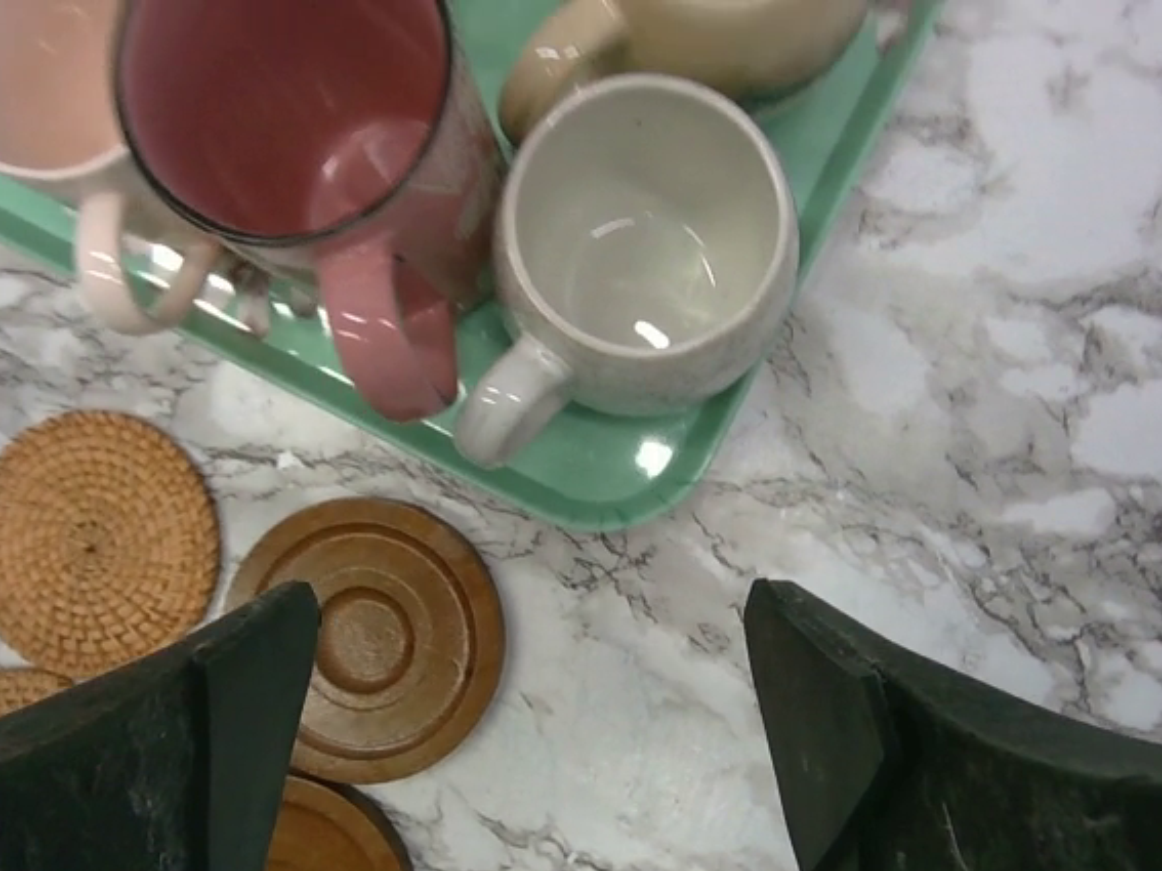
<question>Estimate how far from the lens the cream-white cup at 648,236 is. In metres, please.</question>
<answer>0.293 metres</answer>
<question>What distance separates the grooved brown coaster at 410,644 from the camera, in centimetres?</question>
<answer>30.7 centimetres</answer>
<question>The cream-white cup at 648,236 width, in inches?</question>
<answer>3.3 inches</answer>
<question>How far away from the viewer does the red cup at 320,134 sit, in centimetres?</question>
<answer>28.5 centimetres</answer>
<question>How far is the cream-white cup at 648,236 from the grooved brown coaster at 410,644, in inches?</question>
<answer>6.9 inches</answer>
